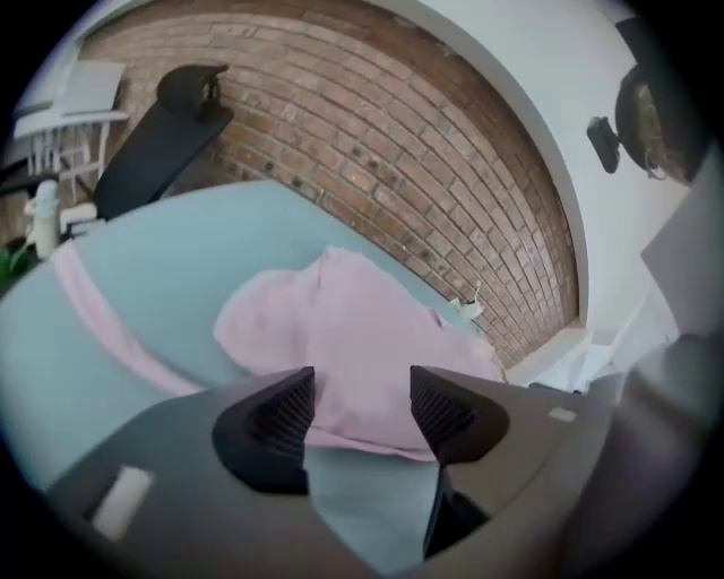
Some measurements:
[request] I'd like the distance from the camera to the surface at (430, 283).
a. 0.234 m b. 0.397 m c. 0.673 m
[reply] c
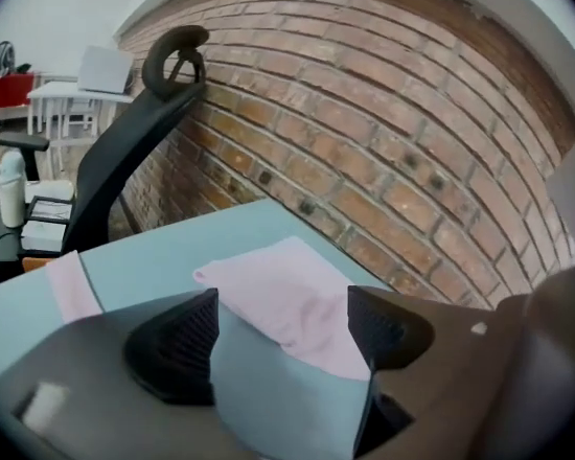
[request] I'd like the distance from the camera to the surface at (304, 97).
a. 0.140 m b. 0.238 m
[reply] b
